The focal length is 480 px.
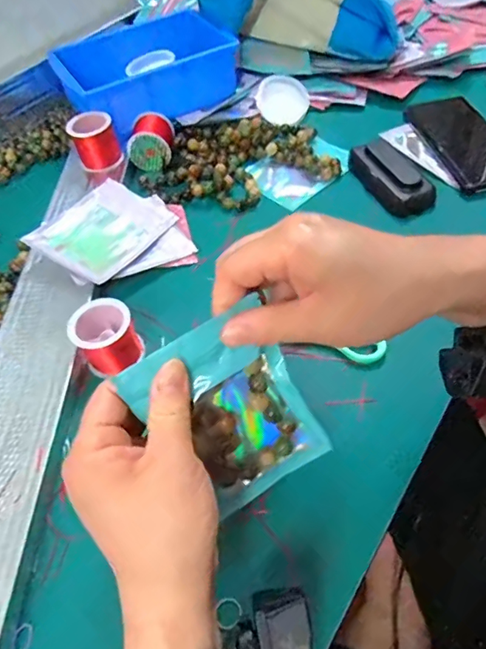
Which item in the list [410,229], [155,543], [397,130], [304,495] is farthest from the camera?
[397,130]

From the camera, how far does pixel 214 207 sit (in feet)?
1.673

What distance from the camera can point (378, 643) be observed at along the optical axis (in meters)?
0.470

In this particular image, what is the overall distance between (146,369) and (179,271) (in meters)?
0.218

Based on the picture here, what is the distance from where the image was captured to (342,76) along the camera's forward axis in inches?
24.59

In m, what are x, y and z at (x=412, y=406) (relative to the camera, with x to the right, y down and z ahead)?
(0.121, 0.058, 0.342)

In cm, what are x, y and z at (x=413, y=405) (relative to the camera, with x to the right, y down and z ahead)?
(12.2, 5.8, 34.1)

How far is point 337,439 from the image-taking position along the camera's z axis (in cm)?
34.8

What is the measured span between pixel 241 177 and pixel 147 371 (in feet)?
1.111

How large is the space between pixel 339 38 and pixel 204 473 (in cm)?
60.1

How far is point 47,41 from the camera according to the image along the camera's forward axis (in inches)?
35.77

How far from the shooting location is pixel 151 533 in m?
0.216

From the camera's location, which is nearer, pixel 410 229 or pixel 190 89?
pixel 410 229

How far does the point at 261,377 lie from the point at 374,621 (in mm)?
363

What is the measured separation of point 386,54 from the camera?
618mm

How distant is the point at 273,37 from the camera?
0.628 metres

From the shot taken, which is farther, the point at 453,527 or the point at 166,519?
the point at 453,527

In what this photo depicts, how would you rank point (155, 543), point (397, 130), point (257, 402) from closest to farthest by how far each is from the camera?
point (155, 543) < point (257, 402) < point (397, 130)

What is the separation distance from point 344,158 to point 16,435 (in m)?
0.428

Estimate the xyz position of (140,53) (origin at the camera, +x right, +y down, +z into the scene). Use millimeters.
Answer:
(-131, -344, 614)

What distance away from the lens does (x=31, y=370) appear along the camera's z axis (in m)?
0.375

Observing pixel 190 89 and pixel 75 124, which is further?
pixel 190 89

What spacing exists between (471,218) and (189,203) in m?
0.288
